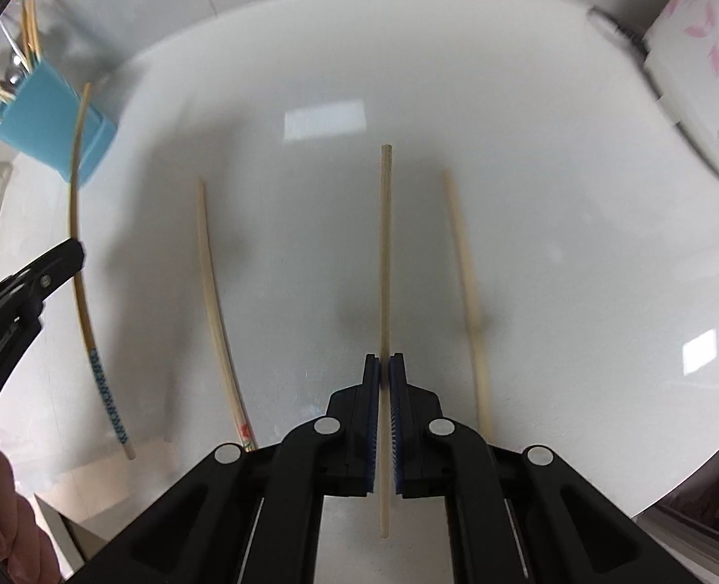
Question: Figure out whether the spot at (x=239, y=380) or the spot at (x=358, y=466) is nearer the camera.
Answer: Out of the spot at (x=358, y=466) and the spot at (x=239, y=380), closest to the camera is the spot at (x=358, y=466).

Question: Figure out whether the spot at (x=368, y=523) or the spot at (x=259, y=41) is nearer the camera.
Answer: Out of the spot at (x=259, y=41) and the spot at (x=368, y=523), closest to the camera is the spot at (x=368, y=523).

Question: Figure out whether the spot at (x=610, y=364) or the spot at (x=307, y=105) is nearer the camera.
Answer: Out of the spot at (x=307, y=105) and the spot at (x=610, y=364), closest to the camera is the spot at (x=610, y=364).

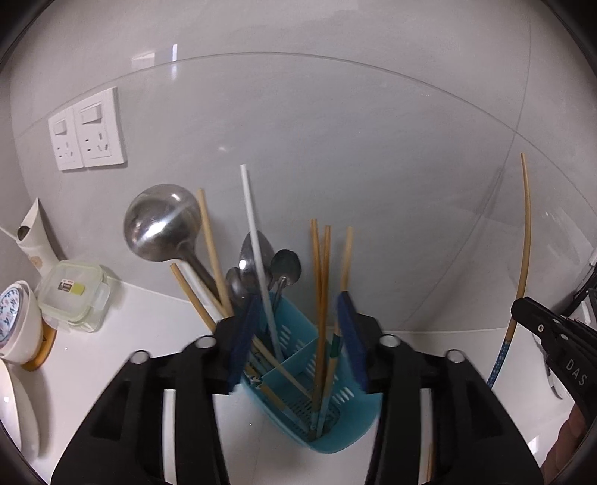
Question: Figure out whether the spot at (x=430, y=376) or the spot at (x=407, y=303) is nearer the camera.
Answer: Out of the spot at (x=407, y=303) and the spot at (x=430, y=376), closest to the camera is the spot at (x=430, y=376).

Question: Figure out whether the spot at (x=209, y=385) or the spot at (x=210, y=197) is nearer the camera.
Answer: Out of the spot at (x=210, y=197) and the spot at (x=209, y=385), closest to the camera is the spot at (x=209, y=385).

